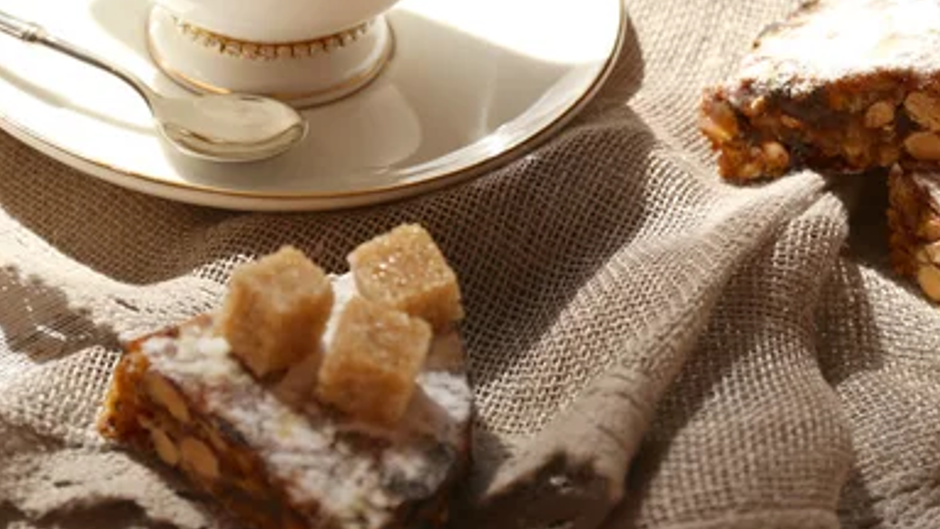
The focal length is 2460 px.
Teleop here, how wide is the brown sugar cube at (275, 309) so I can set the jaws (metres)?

0.018 m

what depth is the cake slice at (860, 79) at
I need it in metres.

0.524 m

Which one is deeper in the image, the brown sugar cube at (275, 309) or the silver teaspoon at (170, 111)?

the silver teaspoon

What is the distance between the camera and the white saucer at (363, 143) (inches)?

20.7 in

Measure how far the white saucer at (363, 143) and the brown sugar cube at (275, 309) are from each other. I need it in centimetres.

9.5 cm

